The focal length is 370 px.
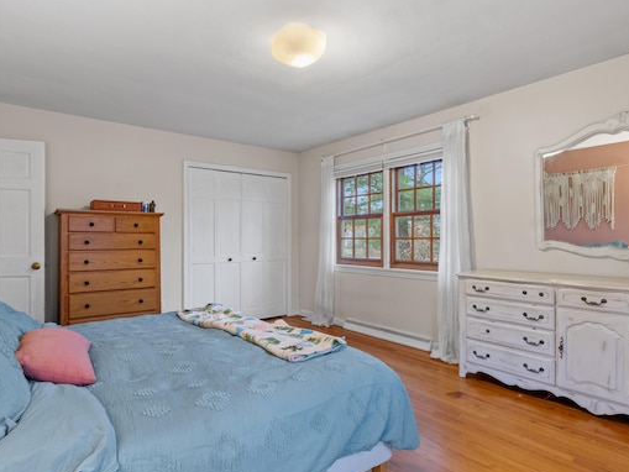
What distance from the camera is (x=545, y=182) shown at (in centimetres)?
320

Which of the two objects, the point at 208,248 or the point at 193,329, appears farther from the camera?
the point at 208,248

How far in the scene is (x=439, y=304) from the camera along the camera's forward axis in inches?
147

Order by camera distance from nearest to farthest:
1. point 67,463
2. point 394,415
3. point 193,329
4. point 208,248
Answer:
point 67,463
point 394,415
point 193,329
point 208,248

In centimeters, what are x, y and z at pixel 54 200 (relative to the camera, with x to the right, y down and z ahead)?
(-261, -35, 358)

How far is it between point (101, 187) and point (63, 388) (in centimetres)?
309

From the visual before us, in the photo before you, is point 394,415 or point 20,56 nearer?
point 394,415

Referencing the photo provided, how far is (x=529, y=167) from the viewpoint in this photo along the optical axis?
3292mm

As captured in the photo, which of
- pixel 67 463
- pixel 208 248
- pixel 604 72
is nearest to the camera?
pixel 67 463

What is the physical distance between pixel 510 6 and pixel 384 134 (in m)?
2.28

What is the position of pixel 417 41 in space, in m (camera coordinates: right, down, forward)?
(0.66, -1.26, 2.46)

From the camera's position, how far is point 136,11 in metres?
2.04

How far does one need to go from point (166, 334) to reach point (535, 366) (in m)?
2.62

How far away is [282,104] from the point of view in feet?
11.6

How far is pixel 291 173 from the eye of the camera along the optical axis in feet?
18.2

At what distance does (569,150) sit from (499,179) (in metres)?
0.55

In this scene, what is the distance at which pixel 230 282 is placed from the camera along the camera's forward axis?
4.92 m

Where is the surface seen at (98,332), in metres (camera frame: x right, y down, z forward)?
(-1.32, 0.59, 2.18)

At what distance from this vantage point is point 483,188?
3584mm

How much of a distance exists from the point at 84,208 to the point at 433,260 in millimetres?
3724

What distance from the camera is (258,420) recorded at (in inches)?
51.5

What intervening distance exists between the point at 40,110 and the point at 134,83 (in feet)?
4.37

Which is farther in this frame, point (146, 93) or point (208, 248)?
point (208, 248)
